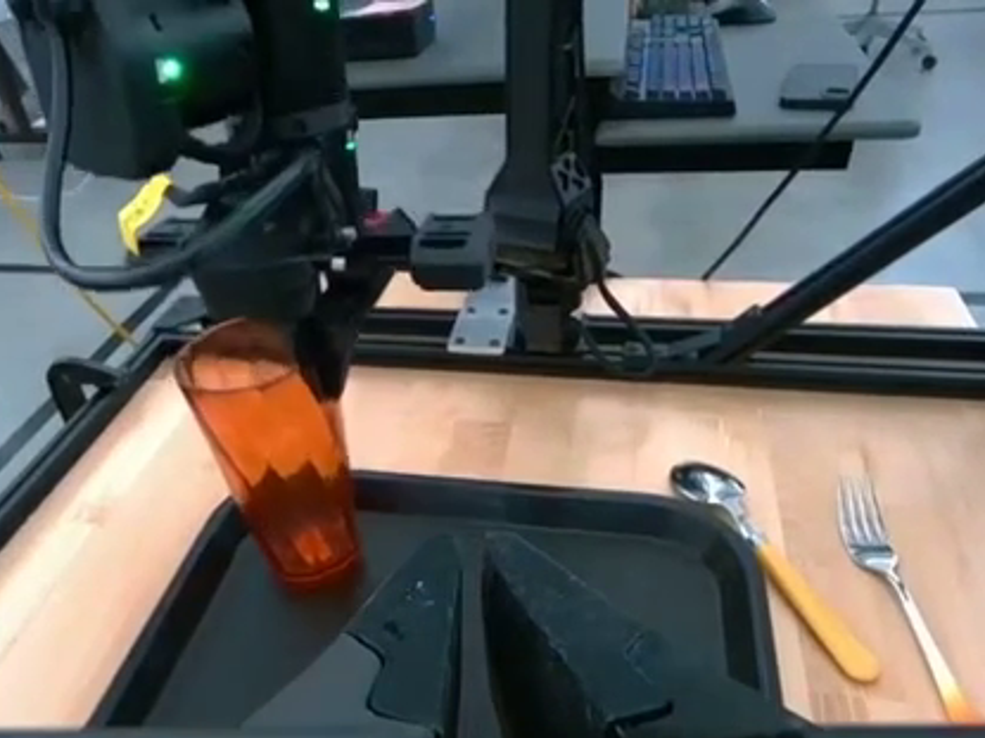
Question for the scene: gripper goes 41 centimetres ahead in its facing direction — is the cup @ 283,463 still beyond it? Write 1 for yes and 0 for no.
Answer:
0
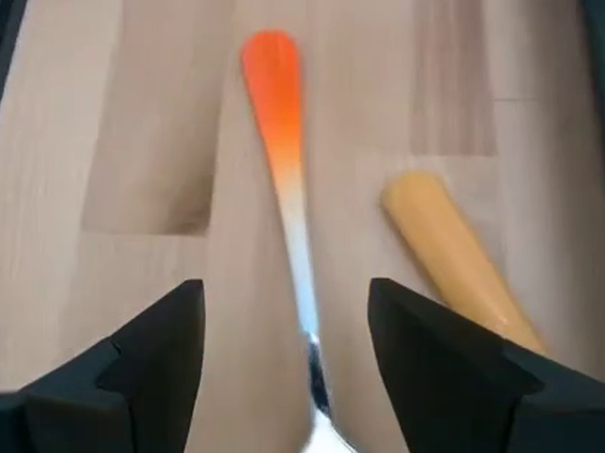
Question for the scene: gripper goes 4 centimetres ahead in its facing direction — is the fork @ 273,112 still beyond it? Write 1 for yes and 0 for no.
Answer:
1
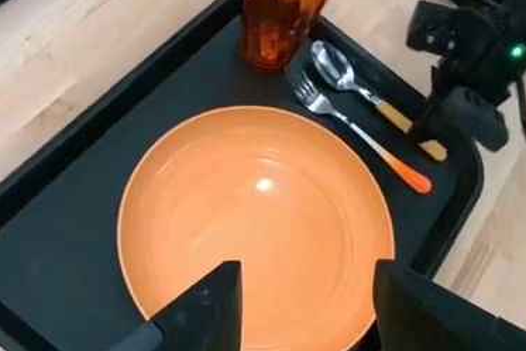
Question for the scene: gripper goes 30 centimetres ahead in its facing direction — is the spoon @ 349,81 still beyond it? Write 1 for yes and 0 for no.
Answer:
1
